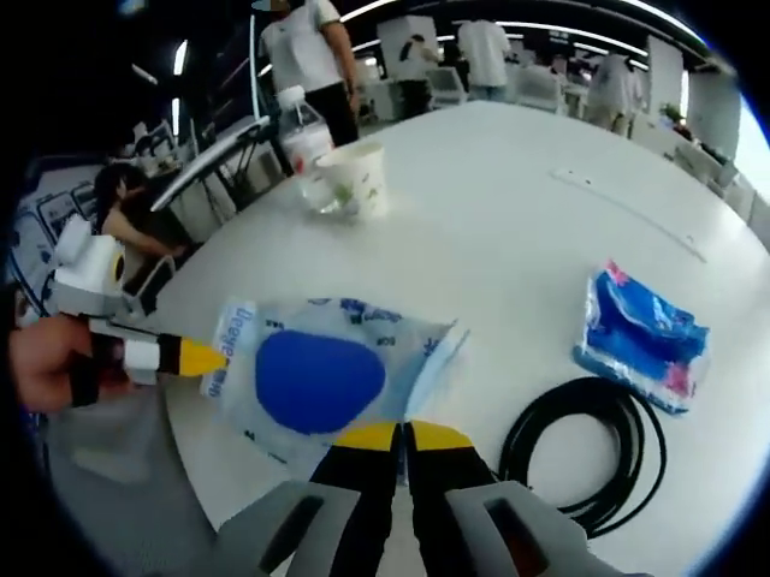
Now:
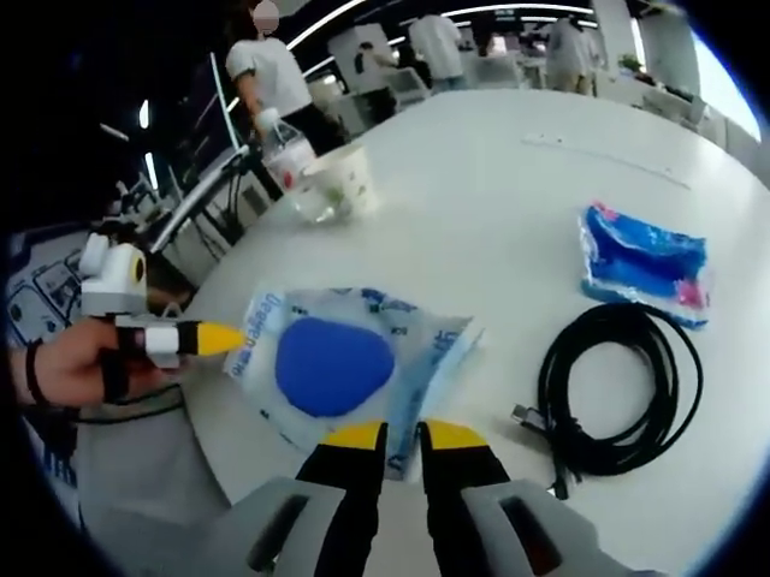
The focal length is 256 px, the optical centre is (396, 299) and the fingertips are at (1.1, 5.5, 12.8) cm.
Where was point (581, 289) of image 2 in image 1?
[572, 355]
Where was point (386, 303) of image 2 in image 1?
[369, 313]
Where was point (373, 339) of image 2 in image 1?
[360, 350]
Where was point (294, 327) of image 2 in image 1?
[270, 341]
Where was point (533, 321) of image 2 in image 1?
[516, 377]
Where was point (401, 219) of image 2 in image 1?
[407, 232]
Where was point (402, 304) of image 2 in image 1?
[386, 314]
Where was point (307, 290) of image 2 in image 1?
[285, 299]
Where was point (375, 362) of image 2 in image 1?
[365, 374]
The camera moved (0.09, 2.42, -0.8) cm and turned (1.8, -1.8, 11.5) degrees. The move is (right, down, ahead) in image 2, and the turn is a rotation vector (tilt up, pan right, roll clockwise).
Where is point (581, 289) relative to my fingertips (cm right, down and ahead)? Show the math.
Match in image 1: (572, 355)
Lens distortion: too large to triangulate
Depth: about 15.0 cm
Right of the camera: about 13.4 cm
Down from the camera: about -0.7 cm
From the fingertips = (right, down, depth) - fingertips = (13.4, -0.7, 15.0) - (1.1, 5.5, 12.8) = (12.3, -6.2, 2.2) cm
If I closed now, would that point be between the fingertips? no
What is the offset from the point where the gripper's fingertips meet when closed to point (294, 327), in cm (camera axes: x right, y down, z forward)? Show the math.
Match in image 1: (270, 341)
Lens distortion: too large to triangulate
Depth: about 20.8 cm
Right of the camera: about -8.9 cm
Down from the camera: about 2.5 cm
From the fingertips = (right, down, depth) - fingertips = (-8.9, 2.5, 20.8) - (1.1, 5.5, 12.8) = (-10.0, -3.0, 8.0) cm
If I closed now, would that point be between the fingertips? no
